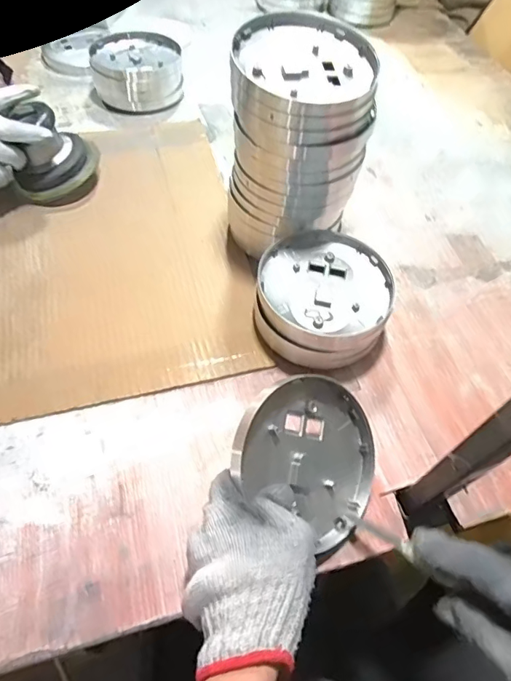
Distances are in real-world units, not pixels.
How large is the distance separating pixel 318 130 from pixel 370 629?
60.4cm

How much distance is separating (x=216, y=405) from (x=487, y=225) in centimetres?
43.7

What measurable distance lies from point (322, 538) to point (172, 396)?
18.7 cm

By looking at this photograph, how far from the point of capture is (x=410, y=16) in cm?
94.0

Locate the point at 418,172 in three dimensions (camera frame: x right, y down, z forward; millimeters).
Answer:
(236, -244, 677)

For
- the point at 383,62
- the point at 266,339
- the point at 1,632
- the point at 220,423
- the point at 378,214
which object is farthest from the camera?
the point at 383,62

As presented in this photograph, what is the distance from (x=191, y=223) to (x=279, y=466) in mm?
336

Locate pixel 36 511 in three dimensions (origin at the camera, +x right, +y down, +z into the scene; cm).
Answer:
(-18.0, 14.1, 38.5)

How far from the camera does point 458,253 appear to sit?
22.99 inches

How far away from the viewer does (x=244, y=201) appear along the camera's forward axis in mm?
506

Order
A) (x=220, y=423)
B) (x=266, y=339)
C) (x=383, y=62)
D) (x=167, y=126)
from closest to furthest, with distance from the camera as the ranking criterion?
(x=220, y=423) → (x=266, y=339) → (x=167, y=126) → (x=383, y=62)

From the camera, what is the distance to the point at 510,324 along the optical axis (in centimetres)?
52.9

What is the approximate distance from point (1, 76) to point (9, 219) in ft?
1.12

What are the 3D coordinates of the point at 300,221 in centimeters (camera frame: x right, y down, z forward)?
(5.0, -13.0, 51.1)

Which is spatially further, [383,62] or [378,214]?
[383,62]

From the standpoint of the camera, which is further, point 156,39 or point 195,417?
point 156,39

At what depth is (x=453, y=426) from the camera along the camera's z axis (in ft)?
1.48

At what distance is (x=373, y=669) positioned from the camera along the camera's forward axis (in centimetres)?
56.8

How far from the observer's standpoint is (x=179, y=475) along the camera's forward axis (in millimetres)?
411

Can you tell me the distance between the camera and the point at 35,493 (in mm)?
393

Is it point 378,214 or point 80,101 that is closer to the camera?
point 378,214

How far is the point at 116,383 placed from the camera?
453 millimetres

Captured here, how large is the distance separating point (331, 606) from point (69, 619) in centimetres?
39.7
